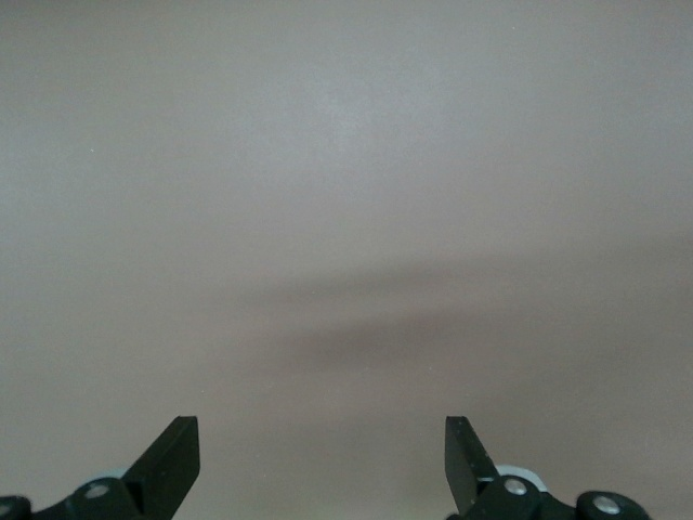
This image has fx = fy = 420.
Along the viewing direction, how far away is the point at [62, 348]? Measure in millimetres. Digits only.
616
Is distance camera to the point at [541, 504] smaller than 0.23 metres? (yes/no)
Yes
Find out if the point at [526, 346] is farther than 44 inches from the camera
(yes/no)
No
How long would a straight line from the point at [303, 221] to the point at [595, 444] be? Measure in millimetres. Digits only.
544
